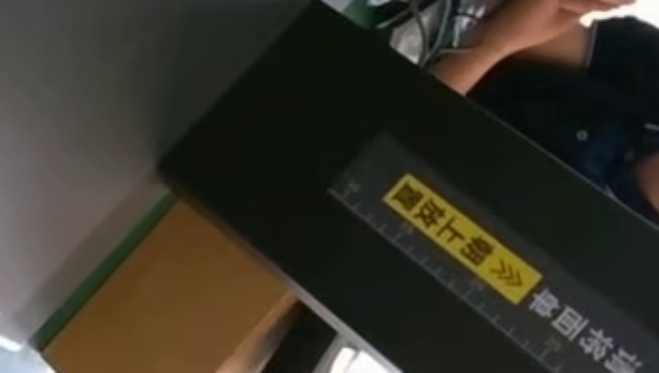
I want to know how far pixel column 576, row 331 is from the camera. 45.7 centimeters
Can you measure pixel column 501, row 352 to pixel column 24, row 217? 25.9 centimeters
Find the distance between pixel column 281, row 72 and the camera. 51.8 centimeters
Pixel column 501, row 352 and pixel column 132, row 285: which is further from the camera? pixel column 132, row 285
Length of the straight line joining pixel column 389, row 259 and pixel column 132, row 285? 21.7 centimeters
Estimate the real-world distance between pixel column 281, row 72 and pixel column 598, row 60. 82.3 centimeters
